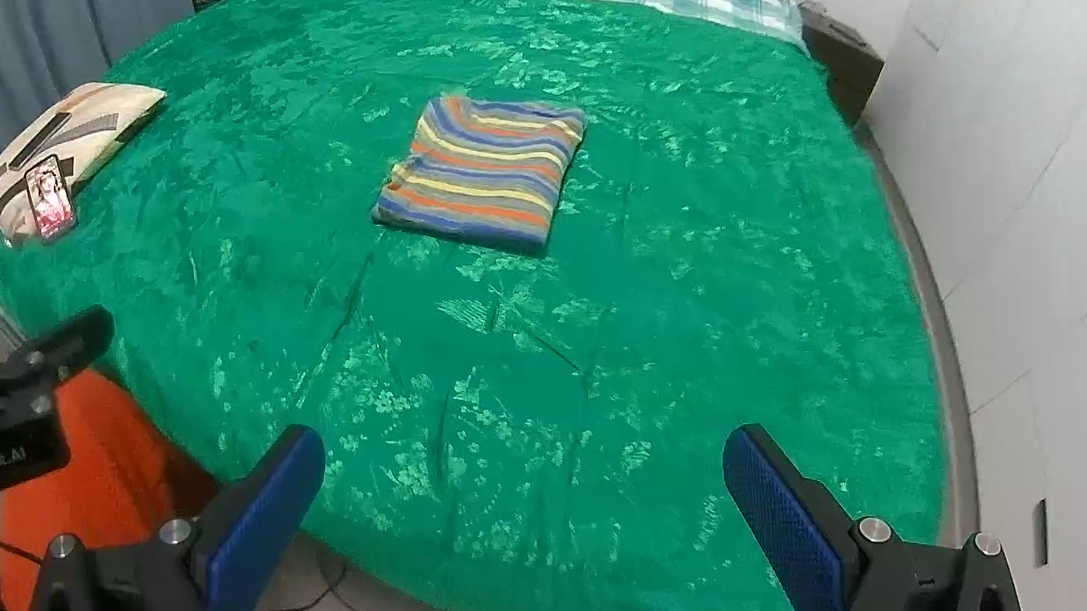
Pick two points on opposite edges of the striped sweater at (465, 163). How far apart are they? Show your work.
Physical size ~ 18.0 cm
Edges: (411, 152), (561, 183)
Size in the image = sqrt((561 - 411)**2 + (183 - 152)**2) = 153 px
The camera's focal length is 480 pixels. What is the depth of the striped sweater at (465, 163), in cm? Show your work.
Distance = focal length * physical size / size in the image = 480 * 18.0 / 153 = 56.5 cm
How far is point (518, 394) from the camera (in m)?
0.39
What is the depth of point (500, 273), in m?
0.46
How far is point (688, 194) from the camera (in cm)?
55.8
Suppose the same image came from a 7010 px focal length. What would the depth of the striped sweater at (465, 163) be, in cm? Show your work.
Distance = focal length * physical size / size in the image = 7010 * 18.0 / 153 = 824.7 cm
